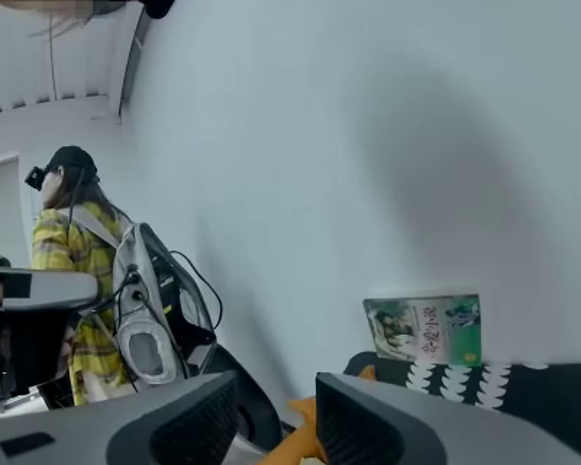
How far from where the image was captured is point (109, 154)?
1.633 m

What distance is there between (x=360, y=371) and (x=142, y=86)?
2.126m

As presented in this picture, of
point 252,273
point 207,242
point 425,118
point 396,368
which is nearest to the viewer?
point 425,118

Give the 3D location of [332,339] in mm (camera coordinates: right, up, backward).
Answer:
(116, -281, -532)

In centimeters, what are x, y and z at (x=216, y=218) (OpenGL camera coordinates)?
(-28.5, 6.1, -82.7)

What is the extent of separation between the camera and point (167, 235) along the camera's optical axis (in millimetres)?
1287

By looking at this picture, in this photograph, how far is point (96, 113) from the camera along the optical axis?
1582mm

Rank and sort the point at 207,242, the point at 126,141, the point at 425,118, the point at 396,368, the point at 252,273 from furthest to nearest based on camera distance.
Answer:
the point at 126,141 → the point at 207,242 → the point at 252,273 → the point at 396,368 → the point at 425,118

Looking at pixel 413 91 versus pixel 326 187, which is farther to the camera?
pixel 326 187

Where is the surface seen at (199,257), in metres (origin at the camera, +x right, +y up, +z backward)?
(-0.436, -0.109, -0.988)

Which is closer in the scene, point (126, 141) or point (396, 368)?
point (396, 368)

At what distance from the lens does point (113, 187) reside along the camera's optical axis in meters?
1.610

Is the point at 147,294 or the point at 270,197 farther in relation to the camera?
the point at 270,197

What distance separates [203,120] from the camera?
2.621 ft

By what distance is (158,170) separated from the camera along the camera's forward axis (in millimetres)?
1222

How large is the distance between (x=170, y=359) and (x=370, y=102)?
69.6 centimetres

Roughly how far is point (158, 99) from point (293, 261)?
1.297m

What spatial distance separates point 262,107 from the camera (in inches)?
22.53

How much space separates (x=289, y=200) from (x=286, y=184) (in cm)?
4.1

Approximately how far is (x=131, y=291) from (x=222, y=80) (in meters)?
0.719

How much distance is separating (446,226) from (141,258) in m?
0.659

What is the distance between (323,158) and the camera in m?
0.476

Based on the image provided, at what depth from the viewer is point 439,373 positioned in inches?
12.37
